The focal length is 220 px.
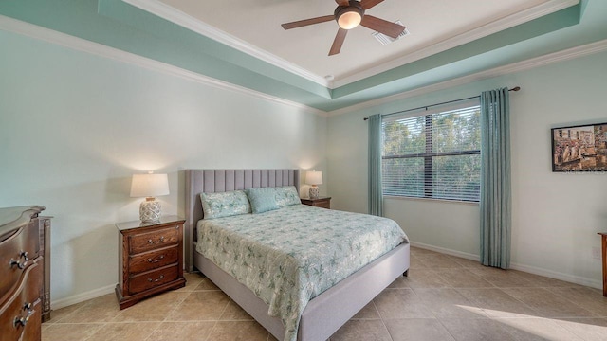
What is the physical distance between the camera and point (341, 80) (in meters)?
4.00

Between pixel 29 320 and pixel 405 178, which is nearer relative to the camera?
pixel 29 320

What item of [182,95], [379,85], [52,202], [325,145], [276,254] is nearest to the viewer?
[276,254]

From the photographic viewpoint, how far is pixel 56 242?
2166mm

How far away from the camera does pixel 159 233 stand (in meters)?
2.39

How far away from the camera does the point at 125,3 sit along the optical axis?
6.66 feet

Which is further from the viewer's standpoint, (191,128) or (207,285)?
(191,128)

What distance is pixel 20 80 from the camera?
2.04 metres

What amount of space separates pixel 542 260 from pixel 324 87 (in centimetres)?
399

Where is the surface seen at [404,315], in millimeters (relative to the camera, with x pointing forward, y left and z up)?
(2057, -947, -1365)

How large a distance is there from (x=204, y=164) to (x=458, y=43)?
376cm

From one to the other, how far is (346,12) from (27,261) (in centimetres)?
264

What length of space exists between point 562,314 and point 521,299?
28 centimetres

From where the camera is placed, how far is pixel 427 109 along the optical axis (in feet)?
12.2

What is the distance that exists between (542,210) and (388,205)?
6.64 feet

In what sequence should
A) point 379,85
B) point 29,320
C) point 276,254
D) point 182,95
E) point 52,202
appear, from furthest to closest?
1. point 379,85
2. point 182,95
3. point 52,202
4. point 276,254
5. point 29,320

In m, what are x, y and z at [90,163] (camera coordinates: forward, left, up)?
(2.35, 2.28, 0.08)

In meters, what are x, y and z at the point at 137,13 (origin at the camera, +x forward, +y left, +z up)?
(2.10, 1.59, 1.50)

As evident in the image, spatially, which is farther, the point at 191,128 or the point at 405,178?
the point at 405,178

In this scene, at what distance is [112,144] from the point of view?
2.48 meters

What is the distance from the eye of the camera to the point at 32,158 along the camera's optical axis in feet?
6.81

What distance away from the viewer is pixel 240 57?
9.34ft

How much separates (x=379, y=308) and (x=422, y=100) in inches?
130
